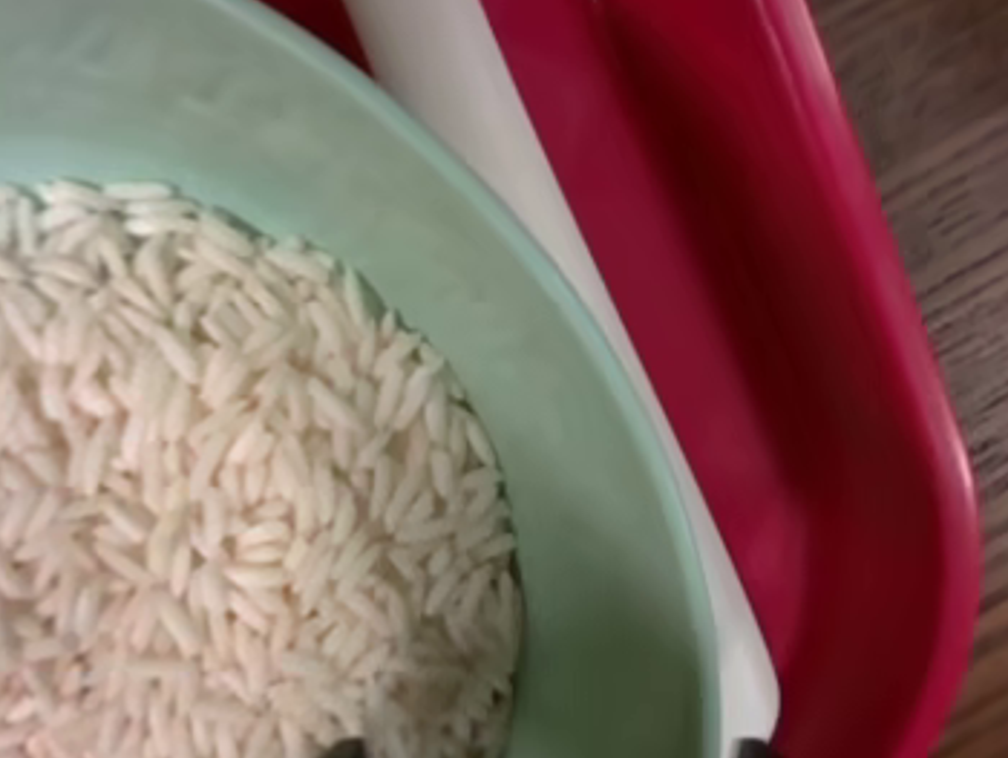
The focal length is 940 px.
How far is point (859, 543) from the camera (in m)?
0.114
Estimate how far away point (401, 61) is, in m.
0.092
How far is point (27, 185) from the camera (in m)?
0.089
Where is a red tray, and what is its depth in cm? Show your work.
Pixel: (652, 24)
Edges: (659, 386), (908, 288)
Span in the image = √((908 - 659)² + (386 - 288)²) = 268 px
Physical span ≈ 3.0 cm
Distance = focal length · physical span / span in the image = 940 · 3.0 / 268 = 10.5 cm
